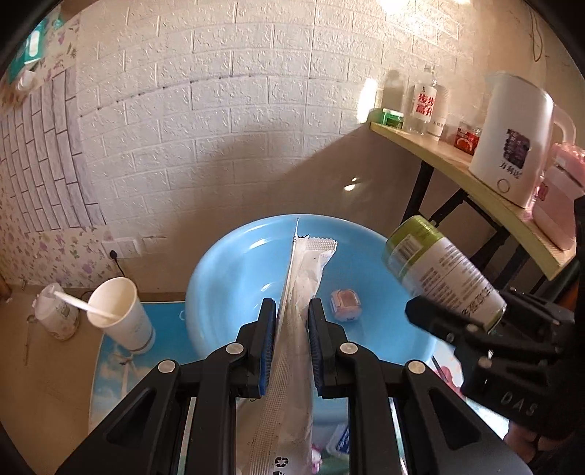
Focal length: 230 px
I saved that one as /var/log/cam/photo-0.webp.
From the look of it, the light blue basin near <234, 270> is 26.0 cm from the camera.
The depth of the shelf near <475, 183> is 25.3 cm.
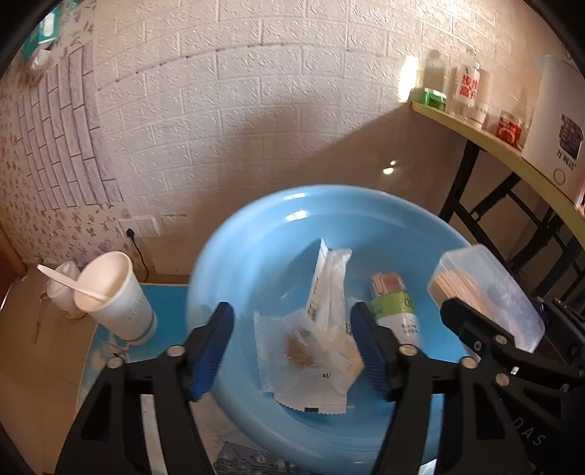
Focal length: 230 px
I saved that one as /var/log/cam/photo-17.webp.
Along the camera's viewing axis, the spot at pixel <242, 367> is 11.7 cm out.
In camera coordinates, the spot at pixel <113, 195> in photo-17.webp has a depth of 58.0 cm.
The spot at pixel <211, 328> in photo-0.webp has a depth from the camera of 17.9 cm.
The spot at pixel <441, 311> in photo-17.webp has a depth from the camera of 10.9 cm.
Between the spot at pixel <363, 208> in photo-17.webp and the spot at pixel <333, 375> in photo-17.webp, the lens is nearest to the spot at pixel <333, 375> in photo-17.webp.
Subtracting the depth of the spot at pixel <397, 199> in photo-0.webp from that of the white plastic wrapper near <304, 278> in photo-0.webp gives -61.4 cm.
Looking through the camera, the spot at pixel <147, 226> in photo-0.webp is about 64.5 cm away.
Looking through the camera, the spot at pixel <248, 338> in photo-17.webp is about 14.9 cm away.
